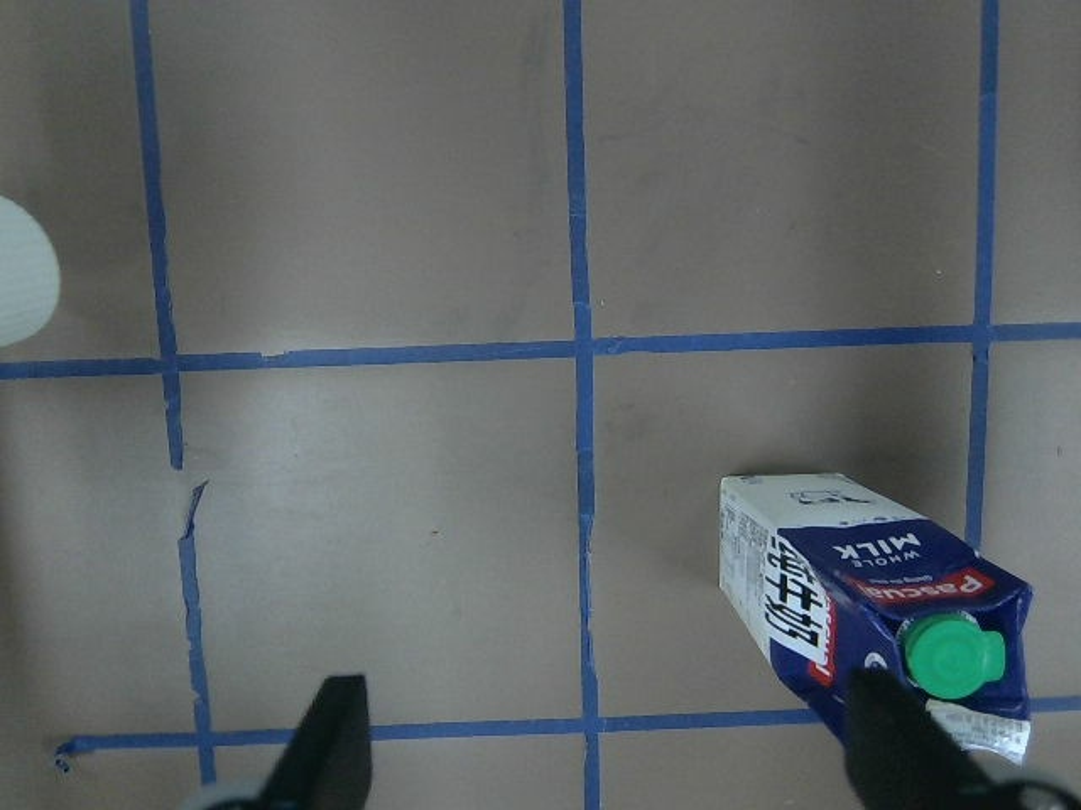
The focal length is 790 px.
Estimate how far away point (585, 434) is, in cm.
47.2
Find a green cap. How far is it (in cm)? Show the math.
Position in the image: (955, 657)
Edges: (906, 656), (1004, 656)
Span in pixels = 1004 - 906 = 98 px
Physical span: about 3.7 cm
Depth = focal length * physical span / span in pixels = 790 * 3.7 / 98 = 29.8 cm
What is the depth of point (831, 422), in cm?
47.3
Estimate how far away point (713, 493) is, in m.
0.478
